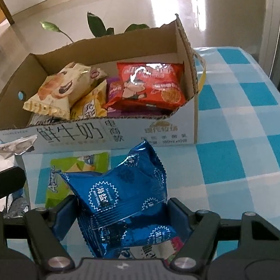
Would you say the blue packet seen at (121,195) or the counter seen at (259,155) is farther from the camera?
The counter.
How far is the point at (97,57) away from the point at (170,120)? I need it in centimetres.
22.8cm.
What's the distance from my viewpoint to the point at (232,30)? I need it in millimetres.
462mm.
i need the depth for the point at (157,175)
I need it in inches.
5.5in.
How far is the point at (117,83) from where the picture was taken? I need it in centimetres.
30.0cm.
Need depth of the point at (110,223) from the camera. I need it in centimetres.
11.6cm.
